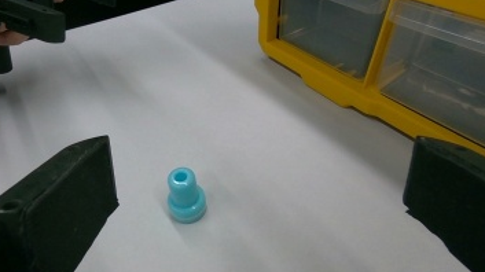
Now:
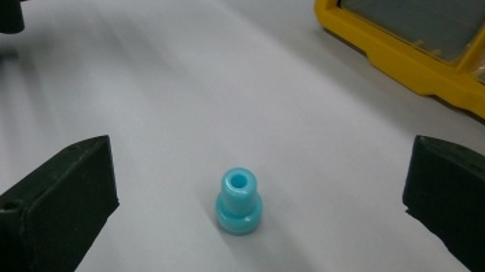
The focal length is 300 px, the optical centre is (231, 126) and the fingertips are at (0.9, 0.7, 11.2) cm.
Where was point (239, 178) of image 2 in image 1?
[181, 174]
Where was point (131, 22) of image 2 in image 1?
[105, 58]
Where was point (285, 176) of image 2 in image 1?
[227, 176]
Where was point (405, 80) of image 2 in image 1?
[331, 95]
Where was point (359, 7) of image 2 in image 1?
[294, 39]
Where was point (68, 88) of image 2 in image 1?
[49, 116]
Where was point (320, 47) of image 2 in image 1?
[265, 72]
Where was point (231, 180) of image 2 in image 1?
[175, 176]
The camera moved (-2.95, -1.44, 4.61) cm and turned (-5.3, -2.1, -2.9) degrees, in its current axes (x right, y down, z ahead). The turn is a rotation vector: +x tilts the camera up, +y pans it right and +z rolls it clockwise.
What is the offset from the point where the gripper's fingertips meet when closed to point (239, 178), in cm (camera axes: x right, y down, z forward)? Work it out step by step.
Same point in image 1: (181, 174)
Lens distortion: small
With the camera's turn undone = (181, 174) rotated by (5.3, 2.1, 2.9) degrees = (191, 143)
Parallax in x = 191 - 239 = -48 px
Pixels from centre = 191 - 231 = -40 px
Depth = (focal length * move right - pixels from centre * move ahead) / parallax = (300 * (-2.95) - (-40) * 4.61) / (-48) = (-885 - (-184.4)) / (-48) = -700.6 / (-48) = 14.6 cm
Right of the camera = (x - centre x) * depth / focal length = (239 - 231) * 14.6 / 300 = 0.4 cm
Down from the camera = (y - centre y) * depth / focal length = (178 - 126) * 14.6 / 300 = 2.5 cm
Offset = (right, down, depth) - fingertips = (0.4, 2.5, 14.6) - (0.9, 0.7, 11.2) = (-0.5, 1.8, 3.4) cm
Would closing now pinch that exact spot? no
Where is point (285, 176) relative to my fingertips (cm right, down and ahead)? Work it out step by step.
Same point in image 1: (227, 176)
Lens distortion: small
With the camera's turn undone = (227, 176) rotated by (5.3, 2.1, 2.9) degrees = (236, 148)
Parallax in x = 236 - 285 = -49 px
Pixels from centre = 236 - 231 = 5 px
Depth = (focal length * move right - pixels from centre * move ahead) / parallax = (300 * (-2.95) - 5 * 4.61) / (-49) = (-885 - 23.05) / (-49) = -908.05 / (-49) = 18.5 cm
Right of the camera = (x - centre x) * depth / focal length = (285 - 231) * 18.5 / 300 = 3.3 cm
Down from the camera = (y - centre y) * depth / focal length = (176 - 126) * 18.5 / 300 = 3.1 cm
Offset = (right, down, depth) - fingertips = (3.3, 3.1, 18.5) - (0.9, 0.7, 11.2) = (2.4, 2.4, 7.3) cm
Would closing now pinch that exact spot? no
